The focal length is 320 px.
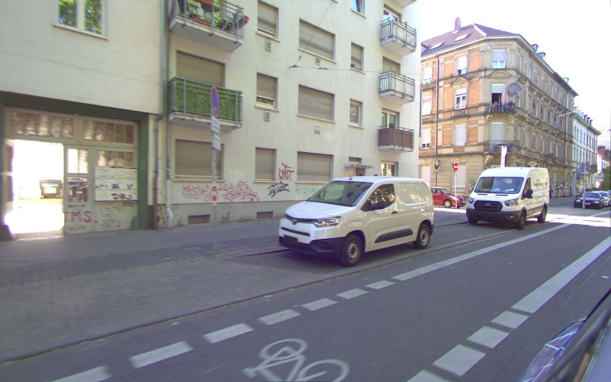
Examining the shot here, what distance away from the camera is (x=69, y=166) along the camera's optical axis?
869 cm

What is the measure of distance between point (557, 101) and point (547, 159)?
803cm

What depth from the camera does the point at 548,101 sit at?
37.7 meters

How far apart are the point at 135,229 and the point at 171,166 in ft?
7.04

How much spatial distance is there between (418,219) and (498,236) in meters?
4.06

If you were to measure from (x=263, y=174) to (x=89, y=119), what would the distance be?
5846mm

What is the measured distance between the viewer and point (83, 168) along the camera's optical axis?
891 centimetres

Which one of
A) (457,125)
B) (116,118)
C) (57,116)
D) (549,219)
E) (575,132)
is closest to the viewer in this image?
(57,116)

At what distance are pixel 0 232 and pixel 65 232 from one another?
1.36 m

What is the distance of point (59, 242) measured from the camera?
24.6 feet

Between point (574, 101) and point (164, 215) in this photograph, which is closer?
point (164, 215)

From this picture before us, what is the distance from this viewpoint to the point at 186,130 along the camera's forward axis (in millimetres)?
10333

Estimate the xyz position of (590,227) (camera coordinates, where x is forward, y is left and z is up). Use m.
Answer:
(12.22, -11.17, -1.50)

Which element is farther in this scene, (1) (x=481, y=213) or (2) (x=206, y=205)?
(1) (x=481, y=213)

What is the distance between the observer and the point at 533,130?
34130 millimetres

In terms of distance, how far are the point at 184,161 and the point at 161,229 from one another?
2.27 meters

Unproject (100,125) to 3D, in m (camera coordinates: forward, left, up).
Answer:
(9.15, 5.81, 1.71)

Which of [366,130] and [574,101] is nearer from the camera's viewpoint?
[366,130]

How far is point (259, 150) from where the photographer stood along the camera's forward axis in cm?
1231

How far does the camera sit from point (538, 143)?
35.4 meters

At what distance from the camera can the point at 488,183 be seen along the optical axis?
14500 mm

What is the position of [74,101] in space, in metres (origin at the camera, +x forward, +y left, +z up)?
(8.37, 6.01, 2.20)

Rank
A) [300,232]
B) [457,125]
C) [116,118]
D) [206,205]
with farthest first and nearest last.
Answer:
1. [457,125]
2. [206,205]
3. [116,118]
4. [300,232]
